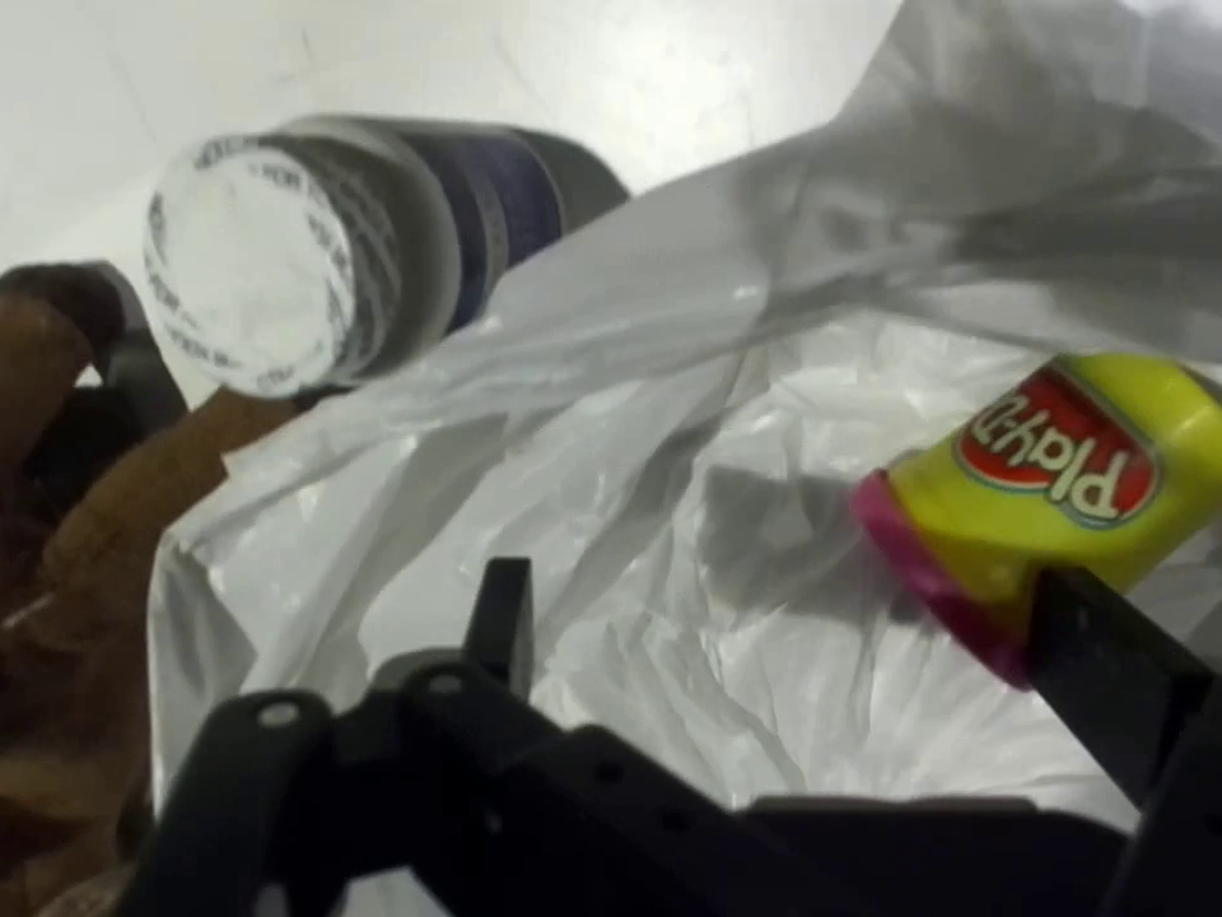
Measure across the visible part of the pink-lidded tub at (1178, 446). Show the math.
True span ~ 3.7 cm
Edges: (997, 400), (1145, 575)
Span in the image = sqrt((1145 - 997)**2 + (575 - 400)**2) = 229 px
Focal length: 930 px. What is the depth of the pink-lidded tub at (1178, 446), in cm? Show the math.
Distance from the camera = focal length * true span / span in the image = 930 * 3.7 / 229 = 15.0 cm
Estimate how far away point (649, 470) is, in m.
0.21
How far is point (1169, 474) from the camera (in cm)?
15.0
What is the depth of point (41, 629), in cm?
20.7
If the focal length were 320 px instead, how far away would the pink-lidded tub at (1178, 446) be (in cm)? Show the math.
Distance from the camera = focal length * true span / span in the image = 320 * 3.7 / 229 = 5.2 cm
